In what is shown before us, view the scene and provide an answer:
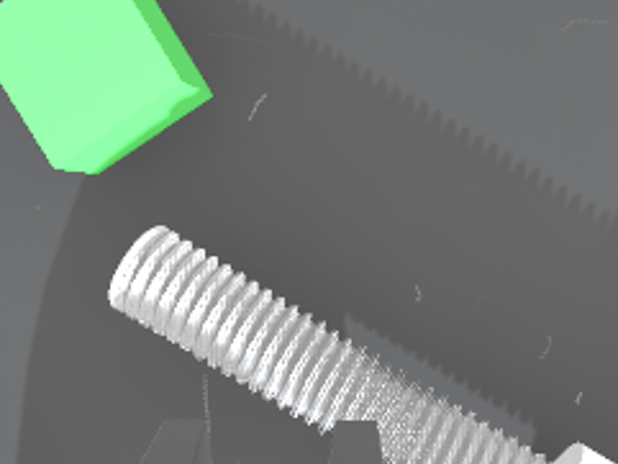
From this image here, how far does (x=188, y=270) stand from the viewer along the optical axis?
175mm

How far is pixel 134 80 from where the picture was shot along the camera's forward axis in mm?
177

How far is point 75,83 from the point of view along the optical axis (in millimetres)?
180

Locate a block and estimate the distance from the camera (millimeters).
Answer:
[91,60], 179 millimeters

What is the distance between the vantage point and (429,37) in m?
0.18

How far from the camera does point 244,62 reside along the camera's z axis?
192mm

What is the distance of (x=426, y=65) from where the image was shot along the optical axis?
18.4 cm
